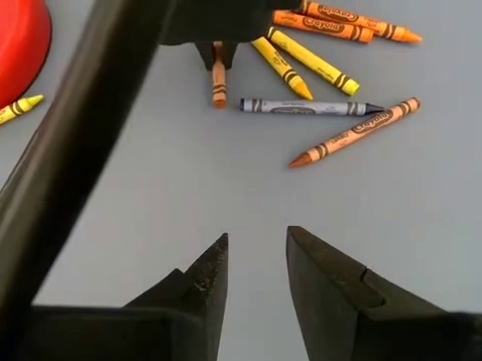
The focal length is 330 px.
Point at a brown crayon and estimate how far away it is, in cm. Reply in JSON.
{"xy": [387, 117], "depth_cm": 20.0}
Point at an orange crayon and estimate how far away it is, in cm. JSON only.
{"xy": [288, 19], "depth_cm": 22.5}
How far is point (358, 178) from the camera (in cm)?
19.8
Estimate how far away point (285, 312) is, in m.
0.181
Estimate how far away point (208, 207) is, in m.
0.199
